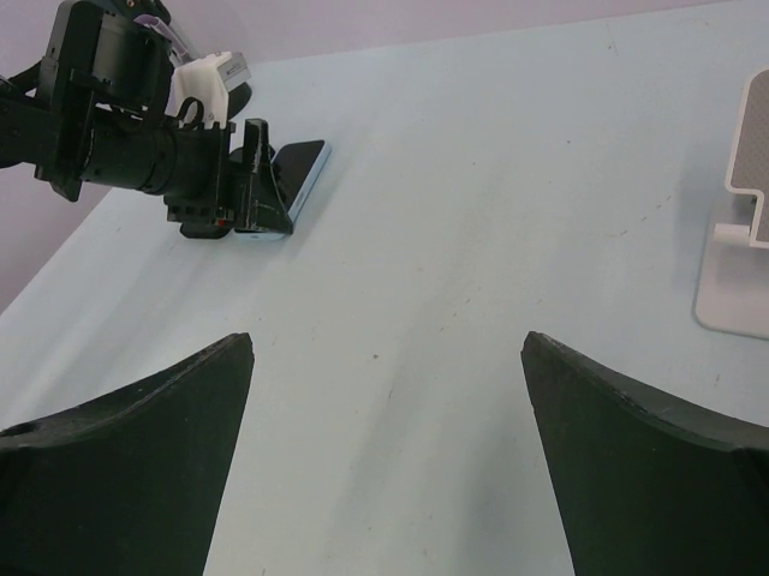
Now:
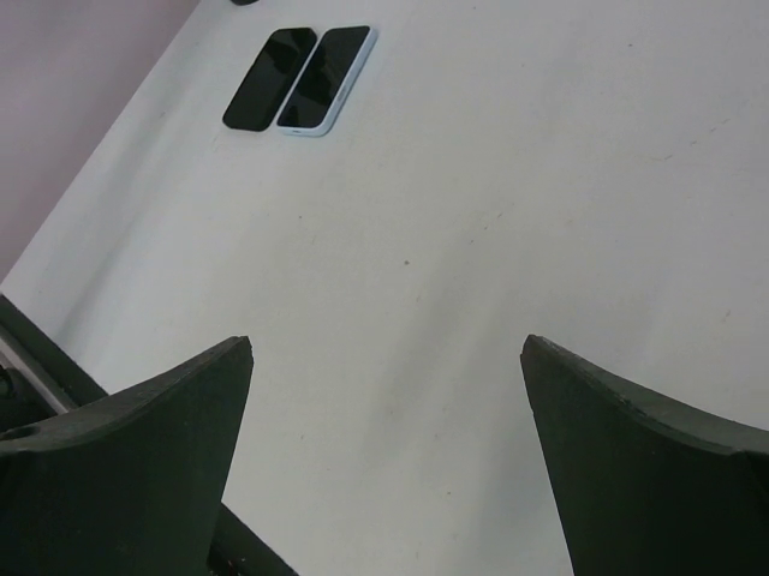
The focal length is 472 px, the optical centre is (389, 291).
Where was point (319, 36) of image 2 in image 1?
[276, 150]
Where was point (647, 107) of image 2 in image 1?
[592, 192]
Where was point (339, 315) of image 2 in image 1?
[303, 419]
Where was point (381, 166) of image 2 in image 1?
[342, 263]
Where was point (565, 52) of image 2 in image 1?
[509, 151]
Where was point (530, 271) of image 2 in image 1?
[505, 354]
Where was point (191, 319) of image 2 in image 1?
hidden
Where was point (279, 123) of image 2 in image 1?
[237, 230]
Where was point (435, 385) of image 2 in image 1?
[416, 490]
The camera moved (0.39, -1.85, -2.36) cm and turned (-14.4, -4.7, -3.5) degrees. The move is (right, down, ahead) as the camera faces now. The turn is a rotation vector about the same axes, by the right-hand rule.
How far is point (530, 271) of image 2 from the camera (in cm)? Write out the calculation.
In image 1: (505, 354)
Lens distortion: small
Corrected for the turn = (505, 354) rotated by (14.4, 4.7, 3.5) degrees = (546, 243)
Disparity in y = 243 - 271 = -28 px
Pixels from centre = 243 - 291 = -48 px
Depth = (focal length * move down - pixels from centre * move ahead) / disparity = (472 * (-1.85) - (-48) * (-2.36)) / (-28) = (-873.2 - 113.28) / (-28) = -986.48 / (-28) = 35.2 cm
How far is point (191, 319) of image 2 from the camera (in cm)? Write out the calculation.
In image 1: hidden, so can't triangulate
Depth by eye ~ 48.1 cm
